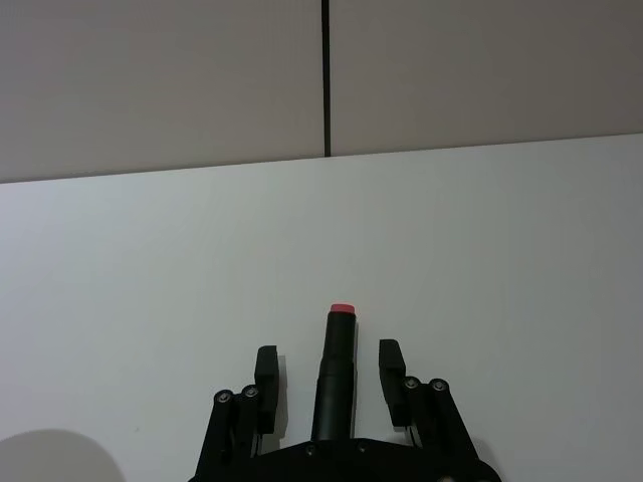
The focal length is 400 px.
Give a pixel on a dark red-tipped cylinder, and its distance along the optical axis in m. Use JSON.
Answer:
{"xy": [338, 346], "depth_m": 0.169}

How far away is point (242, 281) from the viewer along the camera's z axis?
220 millimetres

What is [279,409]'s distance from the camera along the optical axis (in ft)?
0.578

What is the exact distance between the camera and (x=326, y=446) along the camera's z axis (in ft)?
0.358

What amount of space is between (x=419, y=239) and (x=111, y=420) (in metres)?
0.183

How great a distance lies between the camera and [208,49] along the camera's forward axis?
22.2 cm

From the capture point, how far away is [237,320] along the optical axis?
0.672 ft

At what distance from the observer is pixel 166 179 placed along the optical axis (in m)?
0.271

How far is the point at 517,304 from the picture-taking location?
204 mm

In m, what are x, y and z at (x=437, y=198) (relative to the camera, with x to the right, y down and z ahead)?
(0.076, -0.028, 0.253)

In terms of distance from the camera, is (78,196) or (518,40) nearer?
(518,40)

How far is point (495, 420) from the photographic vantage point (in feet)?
0.555

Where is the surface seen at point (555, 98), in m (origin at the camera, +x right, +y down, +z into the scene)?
(0.159, -0.096, 0.264)

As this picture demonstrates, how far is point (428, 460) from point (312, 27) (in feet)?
0.696

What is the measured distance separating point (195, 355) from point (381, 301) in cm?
9.8

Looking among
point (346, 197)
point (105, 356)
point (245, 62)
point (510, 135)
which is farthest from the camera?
point (510, 135)

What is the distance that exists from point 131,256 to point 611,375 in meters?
0.256

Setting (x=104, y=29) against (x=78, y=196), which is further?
(x=78, y=196)
